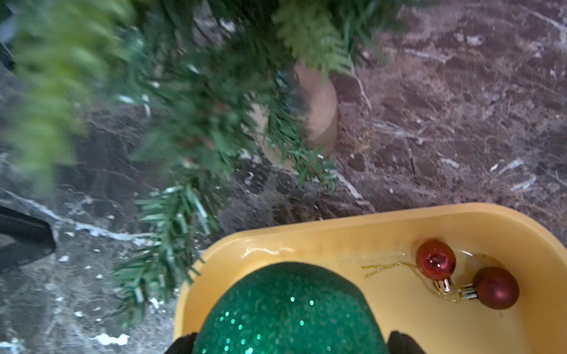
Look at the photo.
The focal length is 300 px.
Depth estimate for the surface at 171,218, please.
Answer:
12.1 cm
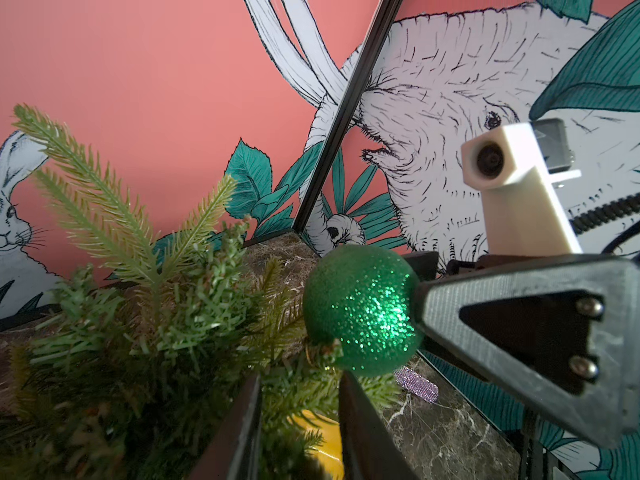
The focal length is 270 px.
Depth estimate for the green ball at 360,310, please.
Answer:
10.6 cm
